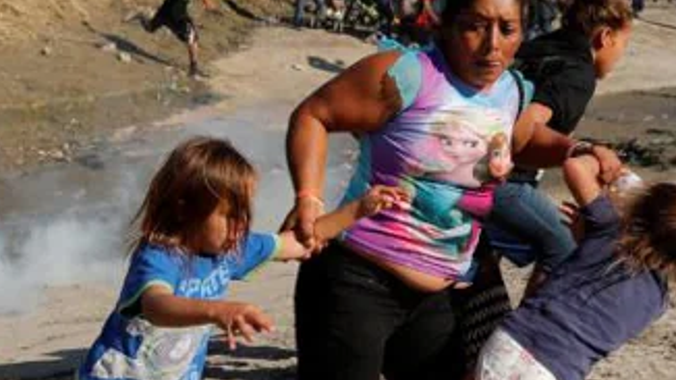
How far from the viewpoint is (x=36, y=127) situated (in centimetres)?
1631

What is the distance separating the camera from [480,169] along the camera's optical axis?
440 centimetres

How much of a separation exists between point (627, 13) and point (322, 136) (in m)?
1.47

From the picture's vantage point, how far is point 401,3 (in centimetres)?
2136

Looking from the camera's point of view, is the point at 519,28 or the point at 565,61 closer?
the point at 519,28

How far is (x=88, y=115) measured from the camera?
17.1 meters

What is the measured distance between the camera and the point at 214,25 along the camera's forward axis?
879 inches

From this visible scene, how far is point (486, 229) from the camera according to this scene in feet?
17.0

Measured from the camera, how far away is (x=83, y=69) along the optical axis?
1872cm

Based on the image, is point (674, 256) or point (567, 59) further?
point (567, 59)

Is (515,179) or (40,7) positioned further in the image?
(40,7)

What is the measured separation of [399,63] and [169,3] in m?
14.9

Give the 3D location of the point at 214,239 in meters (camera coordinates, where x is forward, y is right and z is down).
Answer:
(3.98, -0.31, 0.13)

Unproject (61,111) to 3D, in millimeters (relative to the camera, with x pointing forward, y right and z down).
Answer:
(17215, -3028, -863)

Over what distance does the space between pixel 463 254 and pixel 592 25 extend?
1.20 metres

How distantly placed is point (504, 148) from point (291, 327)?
352 cm

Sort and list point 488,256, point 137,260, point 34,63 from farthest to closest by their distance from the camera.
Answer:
point 34,63 → point 488,256 → point 137,260

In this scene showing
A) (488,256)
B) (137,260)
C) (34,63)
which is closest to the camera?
(137,260)

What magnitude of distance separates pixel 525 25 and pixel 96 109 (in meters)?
13.4

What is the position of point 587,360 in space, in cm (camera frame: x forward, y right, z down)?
(423, 68, 46)

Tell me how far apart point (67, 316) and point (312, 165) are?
510cm

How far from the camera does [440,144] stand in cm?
434

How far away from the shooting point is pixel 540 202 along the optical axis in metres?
5.17
